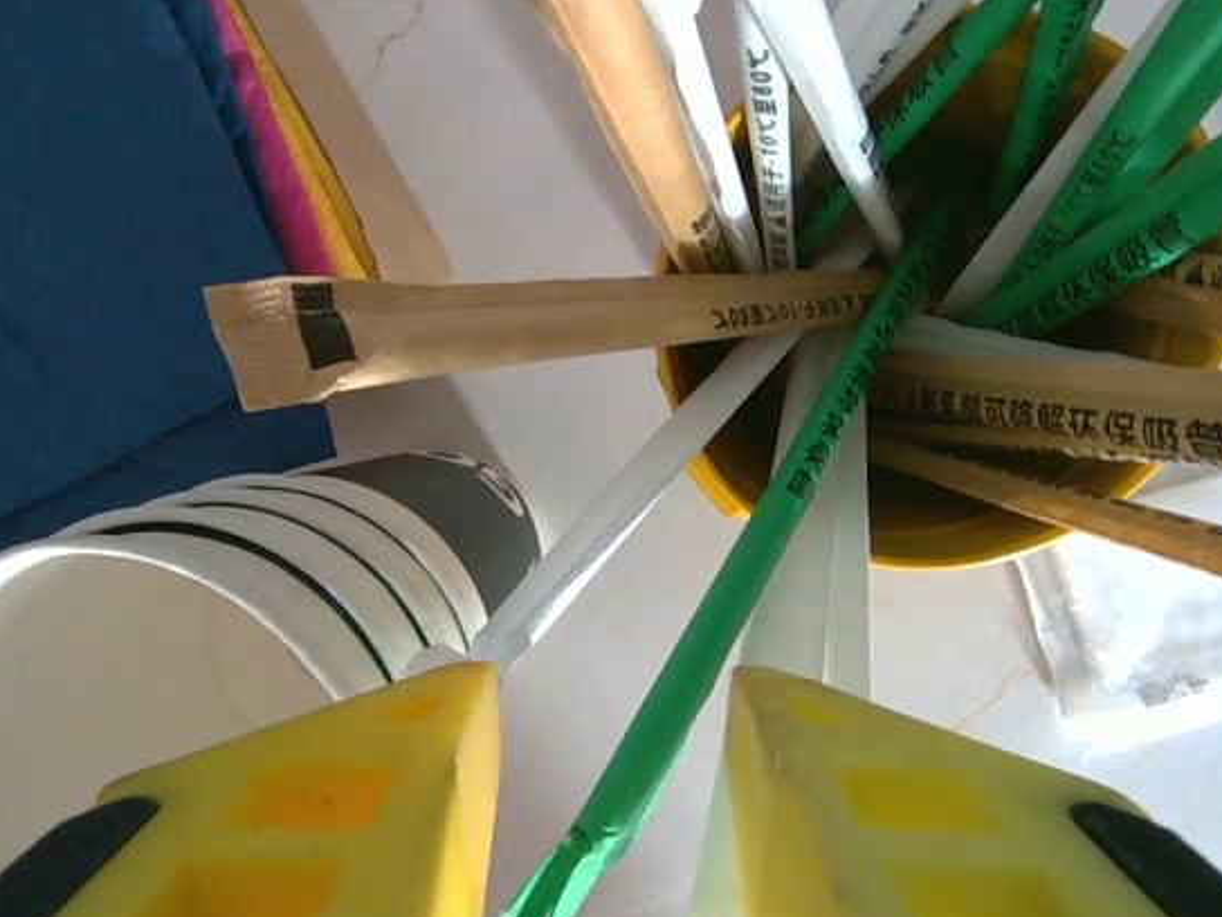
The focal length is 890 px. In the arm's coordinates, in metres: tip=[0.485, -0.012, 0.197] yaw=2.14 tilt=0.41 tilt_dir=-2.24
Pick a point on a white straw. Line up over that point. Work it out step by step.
White straw: at (821, 594)
Where the gripper would land: (614, 706)
Offset right in the picture ≈ 0.026 m
Offset up in the picture ≈ -0.001 m
Picture right, in the arm's axes = (cos(yaw), sin(yaw)) = (cos(2.14), sin(2.14)) = (-0.539, 0.842)
Picture up, in the arm's axes = (-sin(yaw), cos(yaw)) = (-0.842, -0.539)
Move = offset right × picture right + offset up × picture up = 0.026 × (-0.539, 0.842) + (-0.001) × (-0.842, -0.539) = (-0.013, 0.022) m
New position = tip + move = (0.485, -0.012) + (-0.013, 0.022) = (0.472, 0.010) m
Length of the move = √((-0.013)² + 0.022²) = 0.026 m
Lined up before the move (within 0.02 m)? 0.026 ≥ 0.02, so no
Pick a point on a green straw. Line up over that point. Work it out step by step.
Green straw: at (744, 572)
Where the gripper would land: (614, 706)
Offset right in the picture ≈ 0.014 m
Offset up in the picture ≈ 0.009 m
Picture right, in the arm's axes = (cos(yaw), sin(yaw)) = (cos(2.14), sin(2.14)) = (-0.539, 0.842)
Picture up, in the arm's axes = (-sin(yaw), cos(yaw)) = (-0.842, -0.539)
Move = offset right × picture right + offset up × picture up = 0.014 × (-0.539, 0.842) + 0.009 × (-0.842, -0.539) = (-0.015, 0.007) m
New position = tip + move = (0.485, -0.012) + (-0.015, 0.007) = (0.470, -0.005) m
Length of the move = √((-0.015)² + 0.007²) = 0.017 m
Lined up before the move (within 0.02 m)? 0.017 < 0.02, so yes
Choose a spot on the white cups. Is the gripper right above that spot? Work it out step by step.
White cups: at (90, 684)
Where the gripper would land: (614, 706)
Offset right in the picture ≈ -0.112 m
Offset up in the picture ≈ -0.032 m, after correcting for the viewing angle (in raw pixels, the point is above the landing spot)
Picture right, in the arm's axes = (cos(yaw), sin(yaw)) = (cos(2.14), sin(2.14)) = (-0.539, 0.842)
Picture up, in the arm's axes = (-sin(yaw), cos(yaw)) = (-0.842, -0.539)
Move = offset right × picture right + offset up × picture up = -0.112 × (-0.539, 0.842) + (-0.032) × (-0.842, -0.539) = (0.087, -0.077) m
New position = tip + move = (0.485, -0.012) + (0.087, -0.077) = (0.572, -0.089) m
Length of the move = √(0.087² + (-0.077)²) = 0.116 m
Lined up (within 0.02 m)? 0.116 ≥ 0.02, so no
